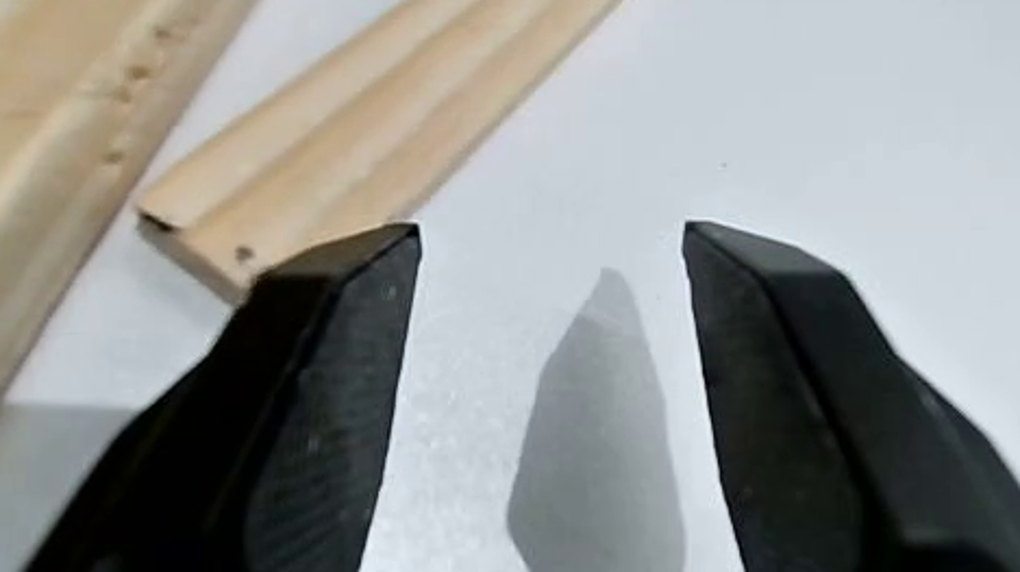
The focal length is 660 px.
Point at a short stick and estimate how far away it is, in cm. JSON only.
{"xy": [442, 72], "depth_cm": 12.2}
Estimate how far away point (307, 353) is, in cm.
6.5
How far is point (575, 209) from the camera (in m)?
0.122
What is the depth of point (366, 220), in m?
0.105
